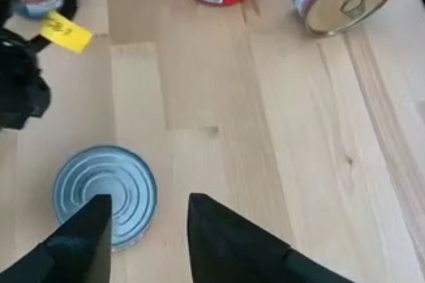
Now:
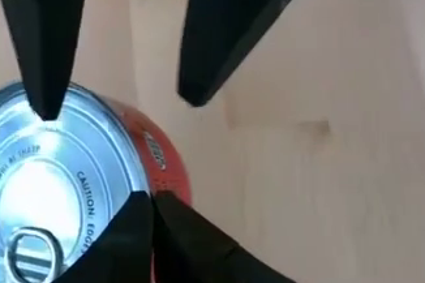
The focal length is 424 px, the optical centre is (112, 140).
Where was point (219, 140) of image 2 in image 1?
[160, 135]
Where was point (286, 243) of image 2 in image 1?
[194, 188]
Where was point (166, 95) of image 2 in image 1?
[131, 111]
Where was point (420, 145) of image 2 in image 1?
[261, 140]
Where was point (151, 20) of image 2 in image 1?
[123, 69]
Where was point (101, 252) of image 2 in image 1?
on the gripper
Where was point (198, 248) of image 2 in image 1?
on the gripper
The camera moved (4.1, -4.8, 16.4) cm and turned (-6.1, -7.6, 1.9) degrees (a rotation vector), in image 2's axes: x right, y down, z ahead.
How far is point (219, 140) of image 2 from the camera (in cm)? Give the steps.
In image 1: (160, 135)
Lens distortion: small
Without the rotation = (160, 135) rotated by (6.1, 7.6, -1.9) degrees = (218, 86)
Parallax in y = 86 - 140 = -54 px
Pixels from centre = 86 - 140 = -54 px
Depth = (focal length * move down - pixels from centre * move ahead) / parallax = (424 * (-4.8) - (-54) * 16.4) / (-54) = (-2035.2 - (-885.6)) / (-54) = -1149.6 / (-54) = 21.3 cm
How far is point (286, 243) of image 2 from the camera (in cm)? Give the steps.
In image 1: (194, 188)
Lens distortion: small
Without the rotation = (194, 188) rotated by (6.1, 7.6, -1.9) degrees = (254, 140)
Parallax in y = 140 - 243 = -103 px
Pixels from centre = 140 - 140 = 0 px
Depth = (focal length * move down - pixels from centre * move ahead) / parallax = (424 * (-4.8) - 0 * 16.4) / (-103) = (-2035.2 - 0) / (-103) = -2035.2 / (-103) = 19.8 cm
